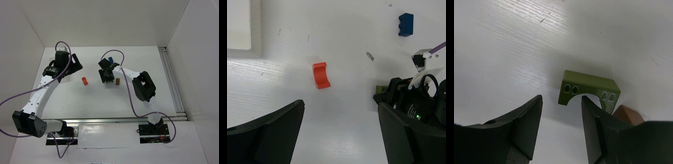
Input: Give the lateral move that would center the gripper on the tray at (238, 26). Use centimetres. Round it. Don't use digits.
Output: Twenty-two centimetres to the left.
Input: how far in front of the tool tip is the tray at (238, 26), along the approach
Use centimetres. Round it. Don't use digits.
Output: Twenty centimetres.
